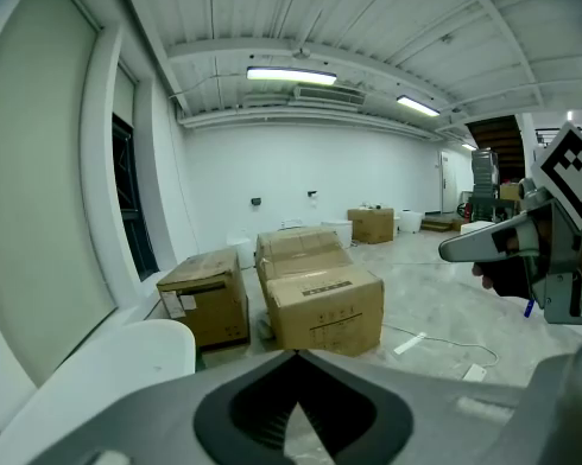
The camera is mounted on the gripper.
Between the spot at (291, 151) and the spot at (153, 279), the greater distance from the camera belongs to the spot at (291, 151).
Between the spot at (172, 112) and the spot at (431, 244), the greater distance from the camera belongs to the spot at (431, 244).
Between the spot at (252, 271) and the spot at (250, 310), the greater distance from the camera belongs to the spot at (252, 271).
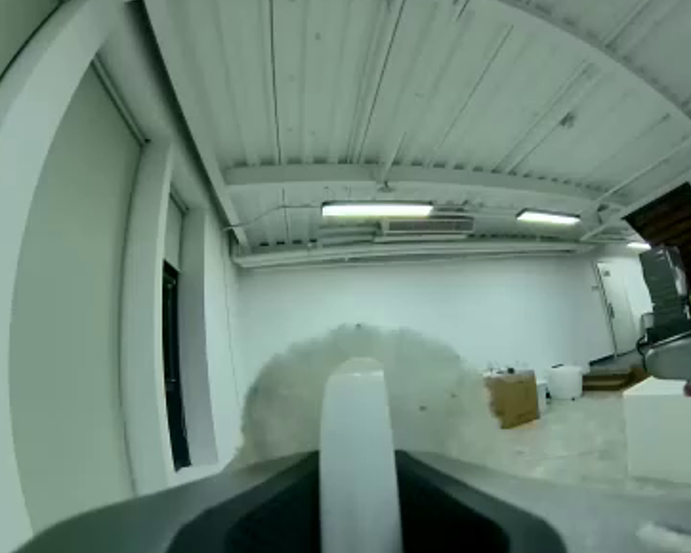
Between the spot at (493, 138) and the spot at (478, 203), the greater distance from the camera belongs to the spot at (478, 203).
Between the spot at (606, 262) and the spot at (390, 256), the greater distance from the camera belongs to the spot at (606, 262).
Between the spot at (224, 239) and the spot at (397, 60), the greater distance from the camera belongs to the spot at (224, 239).
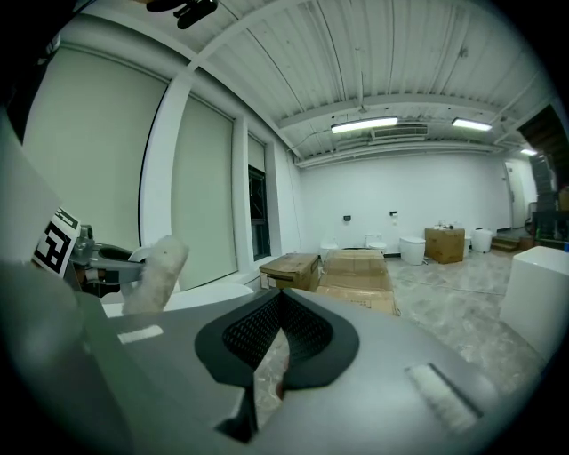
Between the spot at (289, 133) and the spot at (352, 210), the greater distance from the camera belongs to the spot at (352, 210).
Between the spot at (280, 123) and the spot at (291, 170), the greater distance from the camera belongs to the spot at (291, 170).
Between the spot at (325, 126) and the spot at (185, 276), the greater distance from the camera belongs to the spot at (325, 126).
